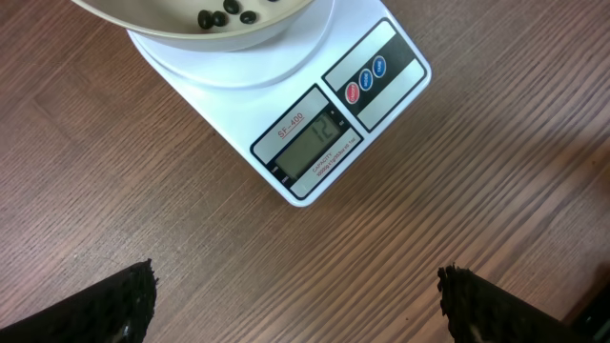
### What planar nudge makes the fingers point straight at the scale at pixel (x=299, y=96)?
Left by 4 millimetres / up by 24 millimetres

### Teleop check — nudging the hand 300 millimetres forward, would it still be short of the scale? Yes or no?
No

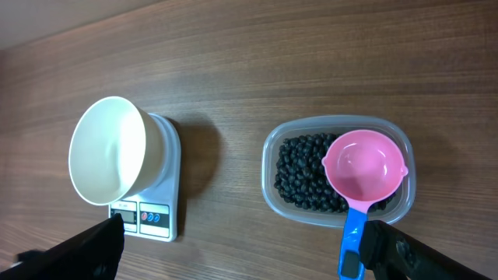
### What planar nudge makes the fingers point straight at the blue handle?
Right by 105 millimetres / down by 151 millimetres

### Teleop check — nudging the hand 100 millimetres forward, would it still be short of the scoop at pixel (x=362, y=162)? Yes or no?
Yes

